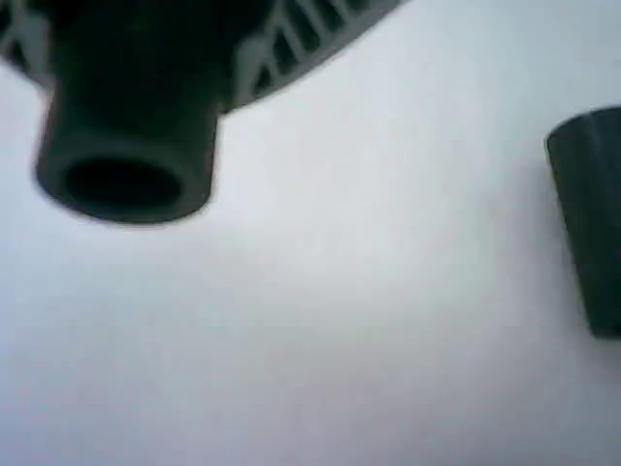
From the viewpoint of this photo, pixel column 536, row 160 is 15.8 centimetres away.
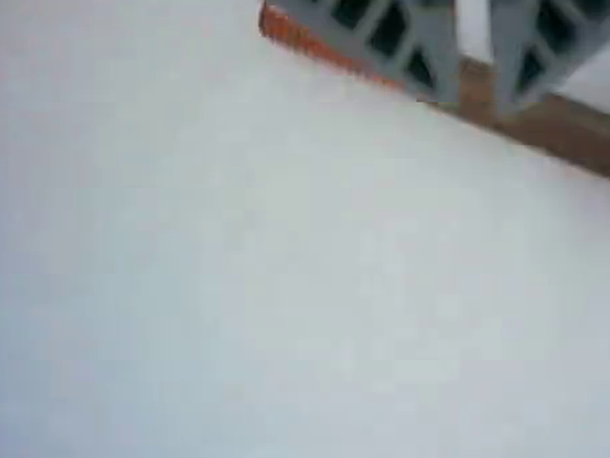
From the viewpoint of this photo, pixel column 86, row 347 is 21.8 centimetres away.
